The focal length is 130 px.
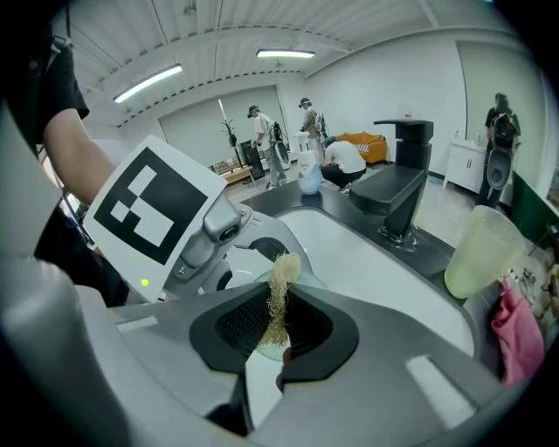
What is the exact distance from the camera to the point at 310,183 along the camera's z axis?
35.5 cm

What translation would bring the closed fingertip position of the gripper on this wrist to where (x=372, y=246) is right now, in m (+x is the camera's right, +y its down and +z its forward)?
(0.164, -0.006, 0.091)

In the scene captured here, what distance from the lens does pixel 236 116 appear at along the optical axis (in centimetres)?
308.3

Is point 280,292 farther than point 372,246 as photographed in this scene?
No

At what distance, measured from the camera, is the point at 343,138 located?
295.7cm

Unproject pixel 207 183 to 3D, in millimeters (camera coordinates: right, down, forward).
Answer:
(-51, -24, 84)

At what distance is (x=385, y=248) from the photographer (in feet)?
0.582

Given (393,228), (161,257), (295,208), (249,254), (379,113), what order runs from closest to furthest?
(161,257) → (393,228) → (249,254) → (295,208) → (379,113)

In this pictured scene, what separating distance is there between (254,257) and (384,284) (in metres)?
0.220

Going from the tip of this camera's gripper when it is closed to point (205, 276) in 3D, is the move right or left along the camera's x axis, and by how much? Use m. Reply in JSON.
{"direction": "left", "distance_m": 0.056}

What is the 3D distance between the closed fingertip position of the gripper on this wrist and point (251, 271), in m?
0.129

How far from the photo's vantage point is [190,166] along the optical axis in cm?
7.7

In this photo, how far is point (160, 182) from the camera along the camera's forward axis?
6.5 cm

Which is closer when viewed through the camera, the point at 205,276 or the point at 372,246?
the point at 205,276

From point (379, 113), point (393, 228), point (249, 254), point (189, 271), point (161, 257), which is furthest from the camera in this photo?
point (379, 113)

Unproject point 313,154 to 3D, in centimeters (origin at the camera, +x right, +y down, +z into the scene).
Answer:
(8.5, -16.9, 32.5)

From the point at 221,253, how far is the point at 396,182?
179mm

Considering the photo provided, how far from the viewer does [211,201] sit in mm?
85

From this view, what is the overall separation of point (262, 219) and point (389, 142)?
3.580 meters

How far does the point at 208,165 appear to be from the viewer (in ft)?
11.050

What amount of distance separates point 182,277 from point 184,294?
17mm

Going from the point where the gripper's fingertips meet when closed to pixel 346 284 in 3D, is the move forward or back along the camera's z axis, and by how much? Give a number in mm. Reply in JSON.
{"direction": "forward", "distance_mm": 55}

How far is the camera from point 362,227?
230 mm

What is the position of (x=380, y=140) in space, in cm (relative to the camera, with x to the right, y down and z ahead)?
(219.8, -174.3, 225.5)

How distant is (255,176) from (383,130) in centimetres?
333.0

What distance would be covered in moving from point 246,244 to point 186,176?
78 mm
